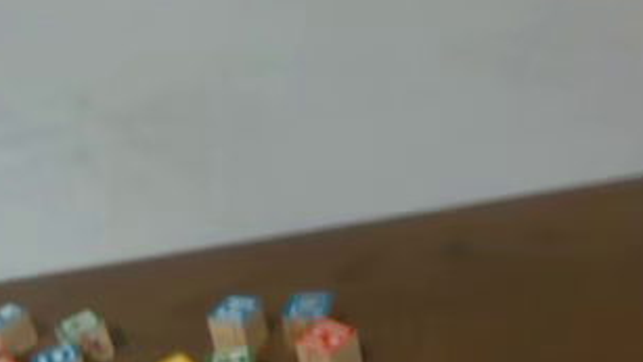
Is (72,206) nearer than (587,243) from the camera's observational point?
No

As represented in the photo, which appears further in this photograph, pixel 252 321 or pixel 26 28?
pixel 26 28

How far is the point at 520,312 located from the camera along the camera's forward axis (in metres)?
0.47

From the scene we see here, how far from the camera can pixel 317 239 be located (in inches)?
24.90

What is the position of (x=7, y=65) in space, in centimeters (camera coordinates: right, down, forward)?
(-27.8, -10.2, 59.0)

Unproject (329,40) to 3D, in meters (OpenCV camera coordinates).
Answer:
(0.007, -0.121, 0.590)

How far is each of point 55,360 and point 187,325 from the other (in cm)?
10.7

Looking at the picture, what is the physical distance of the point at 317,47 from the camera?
0.59m

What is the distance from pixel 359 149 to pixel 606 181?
9.21 inches

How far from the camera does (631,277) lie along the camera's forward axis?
0.49 metres

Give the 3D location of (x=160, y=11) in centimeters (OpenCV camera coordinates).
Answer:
(-13.8, -14.5, 57.7)

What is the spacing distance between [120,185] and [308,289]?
212mm

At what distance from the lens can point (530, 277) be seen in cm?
51.6

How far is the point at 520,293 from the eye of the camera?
497 millimetres

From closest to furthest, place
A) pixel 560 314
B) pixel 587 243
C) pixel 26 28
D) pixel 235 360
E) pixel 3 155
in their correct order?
pixel 235 360 < pixel 560 314 < pixel 587 243 < pixel 26 28 < pixel 3 155

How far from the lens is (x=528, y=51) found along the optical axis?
1.960 ft

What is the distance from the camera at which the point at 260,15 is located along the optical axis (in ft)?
1.91

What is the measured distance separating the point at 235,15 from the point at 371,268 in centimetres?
24.4

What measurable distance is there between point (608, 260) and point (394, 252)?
0.17 metres

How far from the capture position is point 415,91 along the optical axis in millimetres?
608

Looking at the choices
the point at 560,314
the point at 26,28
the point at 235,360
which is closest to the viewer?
the point at 235,360

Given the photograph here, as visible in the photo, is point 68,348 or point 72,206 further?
point 72,206
